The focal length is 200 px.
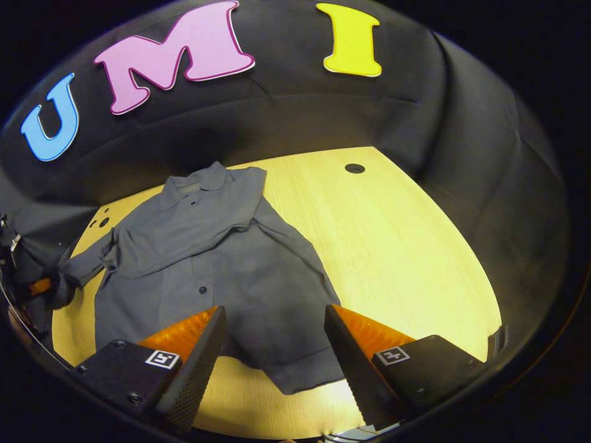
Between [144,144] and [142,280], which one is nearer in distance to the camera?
[142,280]

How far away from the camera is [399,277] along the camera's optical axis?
0.271m

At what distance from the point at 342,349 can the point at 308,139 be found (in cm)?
56.1

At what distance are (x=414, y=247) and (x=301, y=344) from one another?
0.260m

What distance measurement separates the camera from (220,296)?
260 mm

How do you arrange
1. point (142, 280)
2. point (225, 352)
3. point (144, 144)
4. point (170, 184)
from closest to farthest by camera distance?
1. point (225, 352)
2. point (142, 280)
3. point (144, 144)
4. point (170, 184)

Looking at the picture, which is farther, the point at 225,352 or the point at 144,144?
the point at 144,144

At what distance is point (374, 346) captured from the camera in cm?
8.0

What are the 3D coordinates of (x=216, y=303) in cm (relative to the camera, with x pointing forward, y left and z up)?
(25.0, 11.3, -13.7)

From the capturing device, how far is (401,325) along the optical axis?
213 millimetres

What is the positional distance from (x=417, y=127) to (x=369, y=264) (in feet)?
1.809

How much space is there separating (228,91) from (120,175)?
0.469 metres

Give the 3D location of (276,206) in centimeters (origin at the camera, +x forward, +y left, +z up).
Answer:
(41.8, 4.1, 3.7)

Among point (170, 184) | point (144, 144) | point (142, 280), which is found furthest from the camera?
point (170, 184)

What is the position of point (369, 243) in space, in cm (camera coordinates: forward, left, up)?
(32.3, -12.9, -4.3)

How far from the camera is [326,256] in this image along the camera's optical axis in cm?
31.4

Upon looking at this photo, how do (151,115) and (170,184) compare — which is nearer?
(151,115)

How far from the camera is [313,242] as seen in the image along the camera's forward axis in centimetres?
33.7

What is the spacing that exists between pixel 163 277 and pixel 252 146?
44.0 centimetres

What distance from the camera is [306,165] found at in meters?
0.526

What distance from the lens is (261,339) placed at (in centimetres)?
21.1

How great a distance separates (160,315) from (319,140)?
61.3 centimetres

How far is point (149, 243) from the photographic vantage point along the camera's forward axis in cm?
34.1
